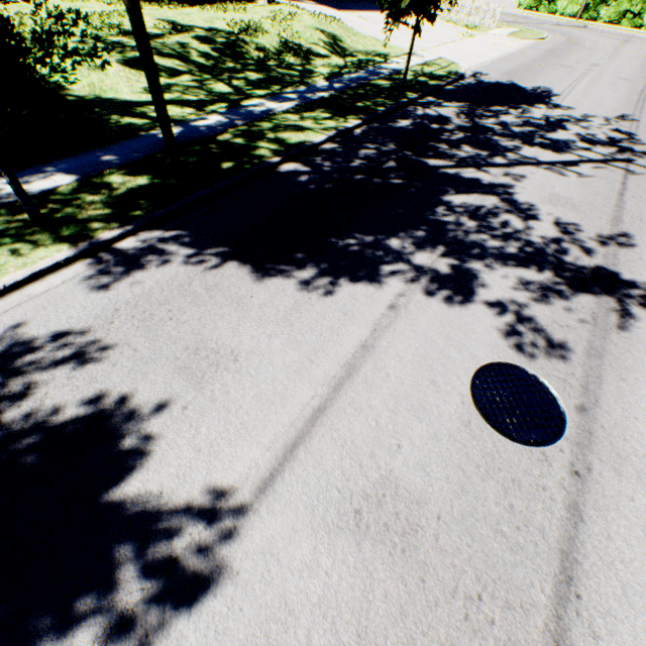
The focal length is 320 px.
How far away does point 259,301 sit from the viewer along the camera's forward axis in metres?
4.82

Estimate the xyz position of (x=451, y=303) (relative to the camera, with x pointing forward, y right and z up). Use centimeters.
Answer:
(506, 202, 31)

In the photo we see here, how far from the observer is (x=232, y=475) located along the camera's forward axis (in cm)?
326

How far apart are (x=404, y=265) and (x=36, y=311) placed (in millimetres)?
5501

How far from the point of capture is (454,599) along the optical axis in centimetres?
277

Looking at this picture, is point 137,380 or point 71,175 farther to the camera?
point 71,175

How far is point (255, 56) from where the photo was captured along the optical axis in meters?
13.1

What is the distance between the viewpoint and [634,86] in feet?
50.8

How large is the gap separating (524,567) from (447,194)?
269 inches

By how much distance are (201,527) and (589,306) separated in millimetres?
6279

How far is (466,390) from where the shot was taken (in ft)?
13.4

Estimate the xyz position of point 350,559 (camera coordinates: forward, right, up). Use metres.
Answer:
(2.89, 0.25, -2.12)

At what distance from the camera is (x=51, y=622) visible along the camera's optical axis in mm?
2502

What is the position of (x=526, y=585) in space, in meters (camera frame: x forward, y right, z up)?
(2.86, 1.80, -2.33)

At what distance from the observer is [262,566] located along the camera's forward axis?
2.81 meters

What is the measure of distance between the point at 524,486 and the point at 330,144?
856 centimetres

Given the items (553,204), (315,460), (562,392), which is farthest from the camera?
(553,204)

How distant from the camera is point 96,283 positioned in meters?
4.83

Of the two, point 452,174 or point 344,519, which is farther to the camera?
point 452,174

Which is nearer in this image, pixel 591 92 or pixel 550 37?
pixel 591 92

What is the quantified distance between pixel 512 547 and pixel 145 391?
413 cm

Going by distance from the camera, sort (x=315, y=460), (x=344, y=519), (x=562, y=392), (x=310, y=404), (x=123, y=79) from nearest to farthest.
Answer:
(x=344, y=519), (x=315, y=460), (x=310, y=404), (x=562, y=392), (x=123, y=79)

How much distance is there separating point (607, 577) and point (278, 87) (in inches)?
561
